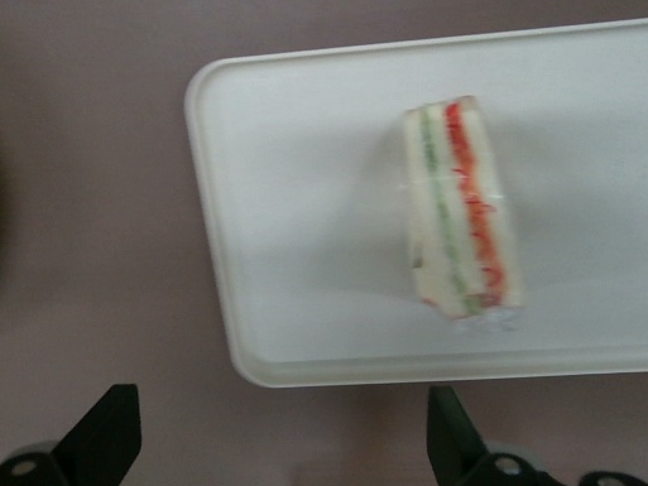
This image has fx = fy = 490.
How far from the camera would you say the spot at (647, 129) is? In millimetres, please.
332

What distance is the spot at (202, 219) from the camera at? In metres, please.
0.379

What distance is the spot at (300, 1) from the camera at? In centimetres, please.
31.7

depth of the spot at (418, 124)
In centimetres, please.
32.9

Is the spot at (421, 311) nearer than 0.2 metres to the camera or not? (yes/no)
no

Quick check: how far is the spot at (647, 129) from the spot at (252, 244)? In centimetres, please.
29.3

